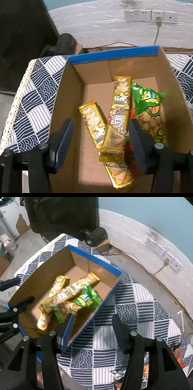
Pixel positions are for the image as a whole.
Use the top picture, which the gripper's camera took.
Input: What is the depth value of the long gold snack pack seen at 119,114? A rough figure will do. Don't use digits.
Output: Twenty-six centimetres
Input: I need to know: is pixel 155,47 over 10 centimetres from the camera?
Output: Yes
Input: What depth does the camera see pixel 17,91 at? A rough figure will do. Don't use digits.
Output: Forty-one centimetres
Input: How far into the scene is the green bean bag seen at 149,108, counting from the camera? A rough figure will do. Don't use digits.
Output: Twenty-one centimetres
